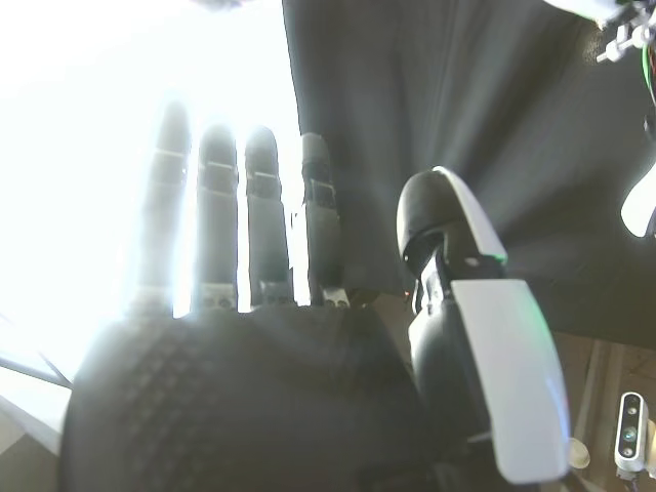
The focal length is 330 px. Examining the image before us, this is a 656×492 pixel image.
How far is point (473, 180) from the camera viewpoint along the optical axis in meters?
0.831

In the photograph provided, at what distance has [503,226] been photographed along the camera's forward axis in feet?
2.947

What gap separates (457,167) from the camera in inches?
32.19
